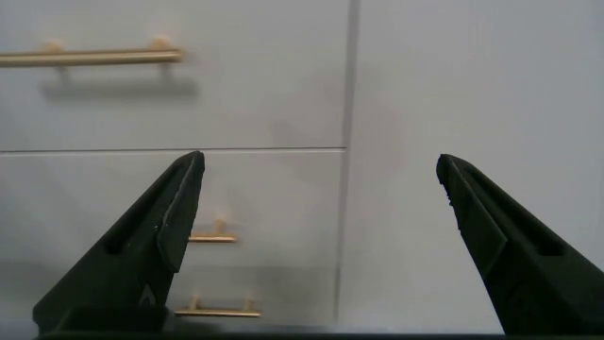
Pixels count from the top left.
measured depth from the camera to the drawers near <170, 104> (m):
0.252
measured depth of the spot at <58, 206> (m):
0.361
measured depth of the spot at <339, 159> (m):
0.292
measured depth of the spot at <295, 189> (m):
0.324
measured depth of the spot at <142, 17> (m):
0.204
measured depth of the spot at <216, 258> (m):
0.438
